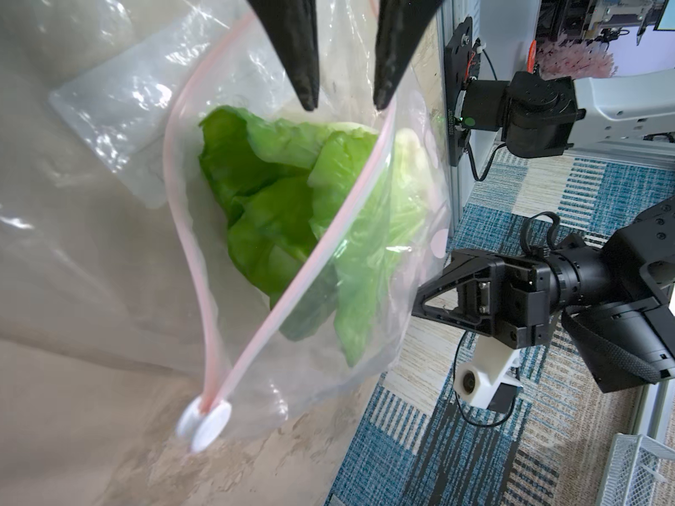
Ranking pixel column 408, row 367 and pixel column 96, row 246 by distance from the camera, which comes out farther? Pixel column 408, row 367
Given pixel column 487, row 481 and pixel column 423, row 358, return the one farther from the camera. Pixel column 423, row 358
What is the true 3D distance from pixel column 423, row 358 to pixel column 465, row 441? 15.2cm
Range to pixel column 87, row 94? 11.0cm
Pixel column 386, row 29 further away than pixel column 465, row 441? No
